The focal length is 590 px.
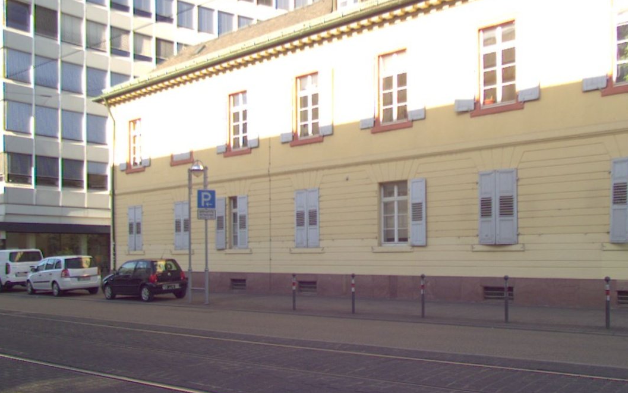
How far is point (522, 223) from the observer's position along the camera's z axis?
16.1m

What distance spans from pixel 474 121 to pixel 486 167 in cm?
138

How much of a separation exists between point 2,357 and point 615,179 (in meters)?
13.7

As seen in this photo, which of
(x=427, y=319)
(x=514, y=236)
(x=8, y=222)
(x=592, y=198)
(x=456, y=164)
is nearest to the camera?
(x=427, y=319)

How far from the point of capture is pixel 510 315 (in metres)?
14.0

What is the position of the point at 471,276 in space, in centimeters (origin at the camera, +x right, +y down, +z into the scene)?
(456, 223, 1693)

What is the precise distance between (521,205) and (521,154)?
135cm

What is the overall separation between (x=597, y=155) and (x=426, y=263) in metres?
5.50

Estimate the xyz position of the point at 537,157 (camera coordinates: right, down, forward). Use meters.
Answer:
(6.01, -0.99, 16.00)

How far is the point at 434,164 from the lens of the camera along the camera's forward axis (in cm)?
1795

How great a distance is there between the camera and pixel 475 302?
16.8m

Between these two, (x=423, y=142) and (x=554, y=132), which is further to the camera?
(x=423, y=142)

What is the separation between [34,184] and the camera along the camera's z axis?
3890cm

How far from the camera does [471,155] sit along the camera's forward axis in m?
17.2

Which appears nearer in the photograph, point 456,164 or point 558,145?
point 558,145

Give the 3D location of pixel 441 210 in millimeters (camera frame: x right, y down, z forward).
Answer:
(3816, 406, 17680)

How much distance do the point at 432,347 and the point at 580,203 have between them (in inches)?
308

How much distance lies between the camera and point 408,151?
18.5 m

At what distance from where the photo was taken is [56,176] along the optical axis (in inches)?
1578

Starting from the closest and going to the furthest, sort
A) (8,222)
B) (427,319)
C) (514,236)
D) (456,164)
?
(427,319) → (514,236) → (456,164) → (8,222)

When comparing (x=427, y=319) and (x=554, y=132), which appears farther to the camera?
(x=554, y=132)

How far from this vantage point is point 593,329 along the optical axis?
11.4 metres

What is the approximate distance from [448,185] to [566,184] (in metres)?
3.34
